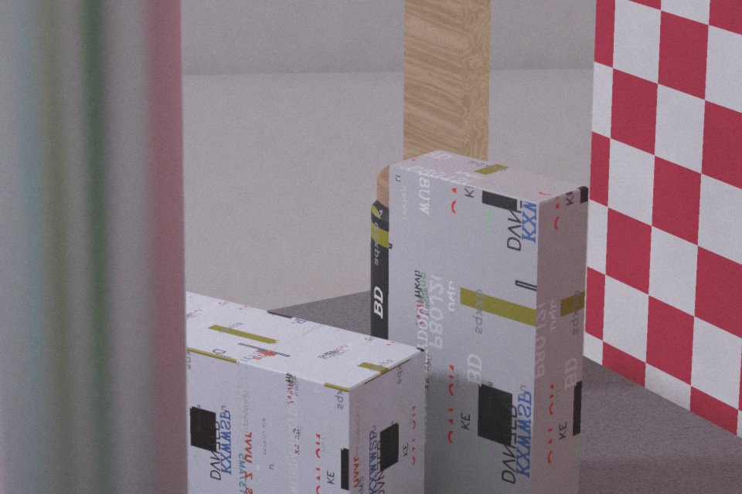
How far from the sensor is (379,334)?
1321 mm

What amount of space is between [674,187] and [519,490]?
403 millimetres

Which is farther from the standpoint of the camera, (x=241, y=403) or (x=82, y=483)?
(x=241, y=403)

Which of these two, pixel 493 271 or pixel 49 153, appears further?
pixel 493 271

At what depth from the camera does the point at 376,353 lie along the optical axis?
1123mm

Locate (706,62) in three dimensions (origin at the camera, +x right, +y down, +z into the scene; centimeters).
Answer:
(20.4, -11.2, 144.0)

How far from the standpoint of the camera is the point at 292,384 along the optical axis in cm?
109.9

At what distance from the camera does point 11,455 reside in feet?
2.334

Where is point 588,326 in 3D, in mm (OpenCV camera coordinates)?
(147, 53, 1594)

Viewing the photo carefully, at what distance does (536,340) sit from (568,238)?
1.99 inches

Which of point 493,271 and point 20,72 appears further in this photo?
point 493,271

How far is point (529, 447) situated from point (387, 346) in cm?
8.3

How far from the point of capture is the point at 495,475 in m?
1.145

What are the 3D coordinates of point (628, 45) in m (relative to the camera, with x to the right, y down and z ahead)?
(0.164, -0.129, 1.505)

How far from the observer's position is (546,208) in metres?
1.090

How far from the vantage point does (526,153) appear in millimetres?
4155

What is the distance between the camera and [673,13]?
4.791ft

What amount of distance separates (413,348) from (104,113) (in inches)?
18.78

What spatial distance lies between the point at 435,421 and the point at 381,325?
0.160 meters

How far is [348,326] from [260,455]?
0.304 meters

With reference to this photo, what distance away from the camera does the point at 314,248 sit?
11.963ft
